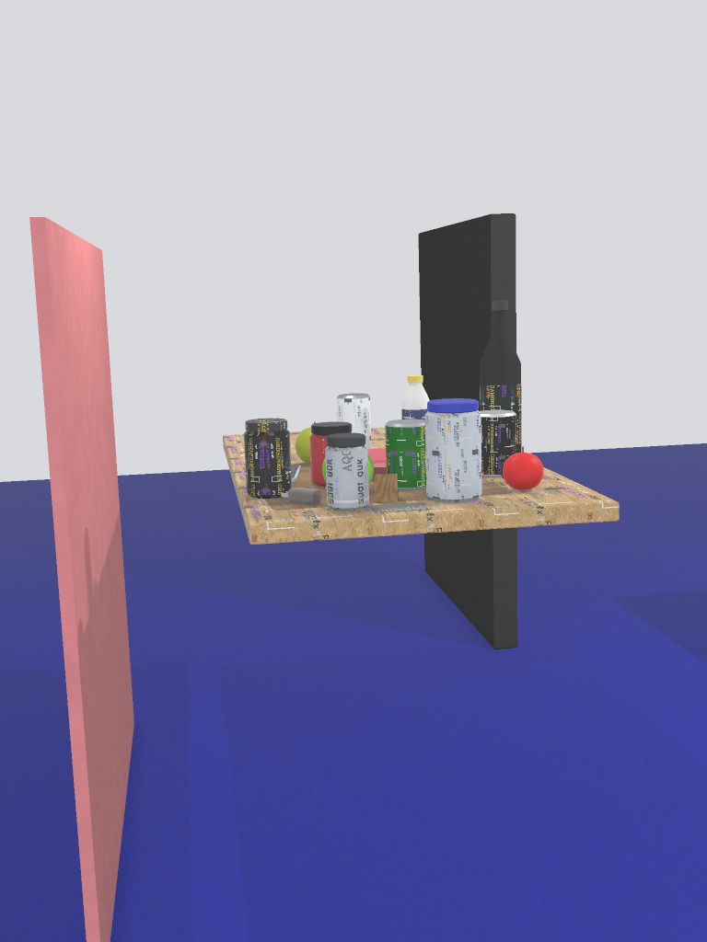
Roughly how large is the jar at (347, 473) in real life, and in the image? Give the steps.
True size ≈ 11.6 cm
Endpoints: (346, 433), (348, 510)
Size in pixels = √((348 − 346)² + (510 − 433)²) = 77 px
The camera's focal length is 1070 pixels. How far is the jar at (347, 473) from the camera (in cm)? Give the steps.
Distance from the camera = focal length × true size ÷ size in pixels = 1070 × 11.6 ÷ 77 = 161.2 cm
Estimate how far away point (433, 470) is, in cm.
164.3
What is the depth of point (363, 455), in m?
1.592
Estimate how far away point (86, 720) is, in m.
1.569
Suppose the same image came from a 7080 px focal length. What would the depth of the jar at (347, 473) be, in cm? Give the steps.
Distance from the camera = focal length × true size ÷ size in pixels = 7080 × 11.6 ÷ 77 = 1066.6 cm
